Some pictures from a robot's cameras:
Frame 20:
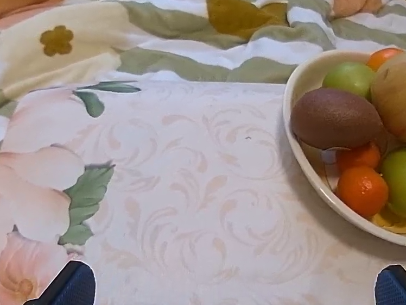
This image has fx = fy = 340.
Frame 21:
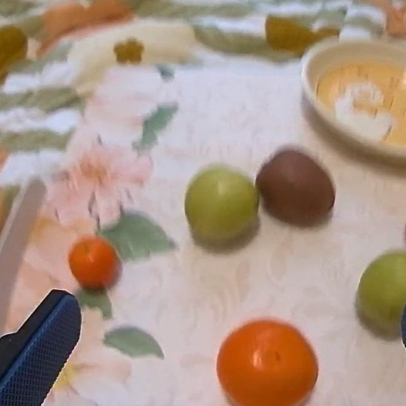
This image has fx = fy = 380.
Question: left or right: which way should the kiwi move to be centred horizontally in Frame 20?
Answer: Left.

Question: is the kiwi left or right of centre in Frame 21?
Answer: Right.

